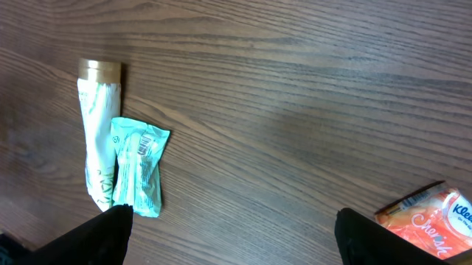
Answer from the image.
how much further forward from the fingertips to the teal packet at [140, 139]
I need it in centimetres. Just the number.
19.7
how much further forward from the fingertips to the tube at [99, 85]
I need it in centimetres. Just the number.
21.1
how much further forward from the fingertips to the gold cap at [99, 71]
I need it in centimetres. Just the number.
21.6
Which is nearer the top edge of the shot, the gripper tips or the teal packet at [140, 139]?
the teal packet at [140, 139]
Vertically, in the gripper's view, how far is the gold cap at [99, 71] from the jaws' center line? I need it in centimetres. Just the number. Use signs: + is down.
-1.9
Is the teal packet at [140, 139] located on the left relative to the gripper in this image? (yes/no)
yes
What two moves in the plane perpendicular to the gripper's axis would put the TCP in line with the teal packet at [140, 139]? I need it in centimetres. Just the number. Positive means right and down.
(-11.9, 6.3)
